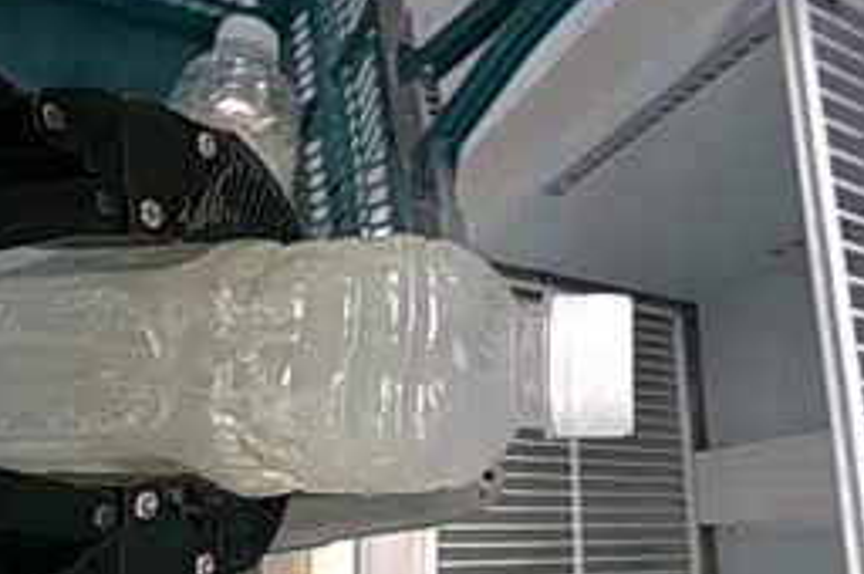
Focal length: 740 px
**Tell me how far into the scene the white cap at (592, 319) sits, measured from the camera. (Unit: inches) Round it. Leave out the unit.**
6

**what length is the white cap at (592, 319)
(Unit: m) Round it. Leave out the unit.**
0.03

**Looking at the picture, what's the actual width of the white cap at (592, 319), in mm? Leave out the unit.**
17

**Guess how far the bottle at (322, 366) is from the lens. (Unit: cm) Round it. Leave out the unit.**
14

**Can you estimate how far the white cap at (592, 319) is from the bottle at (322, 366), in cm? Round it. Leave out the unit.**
5

